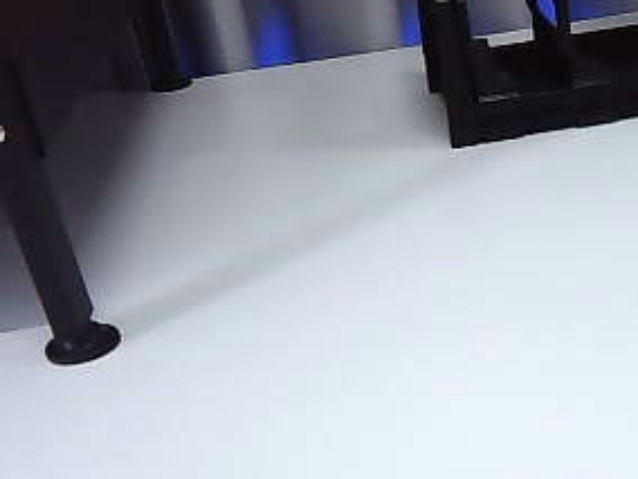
Query: So which is further, pixel (578, 28) or pixel (423, 145)?
Result: pixel (578, 28)
Query: Pixel (212, 412) closer than 0.2 metres to the lens?
Result: no
Query: Looking at this photo, what's the depth of pixel (79, 419)?
Result: 0.387 metres
Query: What is the depth value of pixel (317, 131)?
Result: 0.625 metres
